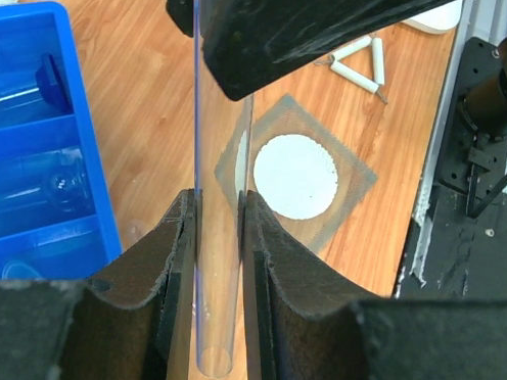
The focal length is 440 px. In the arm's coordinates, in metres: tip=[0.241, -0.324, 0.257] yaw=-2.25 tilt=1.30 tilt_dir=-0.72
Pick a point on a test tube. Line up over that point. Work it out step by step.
Test tube: pixel (224, 116)
Going straight down, the gripper lands at: (220, 201)
Offset right in the picture ≈ -0.006 m
Offset up in the picture ≈ 0.007 m
Picture right, in the arm's axes = (cos(yaw), sin(yaw)) = (cos(-2.25), sin(-2.25)) = (-0.628, -0.778)
Picture up, in the arm's axes = (-sin(yaw), cos(yaw)) = (0.778, -0.628)
Move = offset right · picture right + offset up · picture up = -0.006 · (-0.628, -0.778) + 0.007 · (0.778, -0.628) = (0.009, 0.000) m
Target = tip + move = (0.241, -0.324) + (0.009, 0.000) = (0.250, -0.324) m
Length of the move = √(0.009² + 0.000²) = 0.009 m
Lined up to begin with (within 0.02 m)? 0.009 < 0.02, so yes
